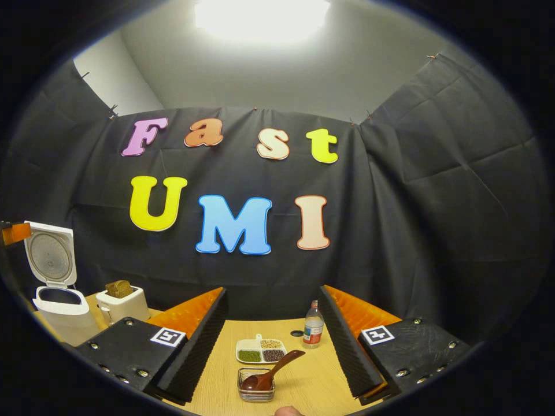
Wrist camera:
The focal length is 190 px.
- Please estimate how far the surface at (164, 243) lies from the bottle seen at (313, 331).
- ~78.5 cm
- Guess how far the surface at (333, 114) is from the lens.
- ~218.6 cm
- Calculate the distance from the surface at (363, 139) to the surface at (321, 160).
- ~40.0 cm
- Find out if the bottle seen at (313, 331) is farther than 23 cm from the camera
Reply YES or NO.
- YES
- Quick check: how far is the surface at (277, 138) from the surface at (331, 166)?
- ~36.3 cm
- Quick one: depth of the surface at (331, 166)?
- ~102.8 cm
